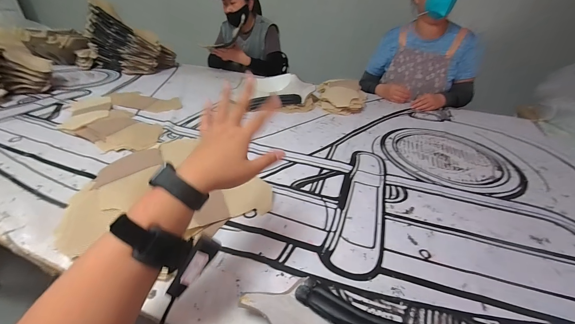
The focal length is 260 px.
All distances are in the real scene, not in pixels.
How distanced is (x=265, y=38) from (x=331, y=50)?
847 millimetres

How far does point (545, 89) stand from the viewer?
3.966ft

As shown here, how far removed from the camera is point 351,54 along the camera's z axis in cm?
223.4

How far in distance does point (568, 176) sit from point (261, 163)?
93.6 centimetres

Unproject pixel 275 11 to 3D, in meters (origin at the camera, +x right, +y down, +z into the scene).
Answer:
(-0.105, -1.329, 2.286)

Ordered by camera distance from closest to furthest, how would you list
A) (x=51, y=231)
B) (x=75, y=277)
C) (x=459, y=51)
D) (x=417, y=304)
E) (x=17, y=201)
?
(x=75, y=277)
(x=417, y=304)
(x=51, y=231)
(x=17, y=201)
(x=459, y=51)

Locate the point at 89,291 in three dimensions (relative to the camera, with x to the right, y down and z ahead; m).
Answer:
(-0.177, 0.116, 0.233)

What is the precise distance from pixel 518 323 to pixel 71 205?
76.6 centimetres

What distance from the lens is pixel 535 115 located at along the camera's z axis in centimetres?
119.7

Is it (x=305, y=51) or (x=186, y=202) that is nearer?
(x=186, y=202)

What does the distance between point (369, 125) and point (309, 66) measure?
5.150 ft

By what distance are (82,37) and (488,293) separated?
202.2cm

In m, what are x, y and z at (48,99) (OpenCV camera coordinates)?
(-0.954, -0.249, 1.042)

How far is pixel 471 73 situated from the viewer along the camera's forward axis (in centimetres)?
133.7

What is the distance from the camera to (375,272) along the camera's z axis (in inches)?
17.38

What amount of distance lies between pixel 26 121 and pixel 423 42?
1.697 meters

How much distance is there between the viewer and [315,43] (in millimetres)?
2280

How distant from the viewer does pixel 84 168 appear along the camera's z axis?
2.172 feet

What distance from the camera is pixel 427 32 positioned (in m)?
1.300

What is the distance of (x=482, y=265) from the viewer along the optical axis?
469 mm

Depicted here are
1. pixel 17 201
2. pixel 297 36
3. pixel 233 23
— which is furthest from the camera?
pixel 297 36

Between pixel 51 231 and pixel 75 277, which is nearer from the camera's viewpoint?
pixel 75 277

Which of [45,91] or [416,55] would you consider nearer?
[45,91]
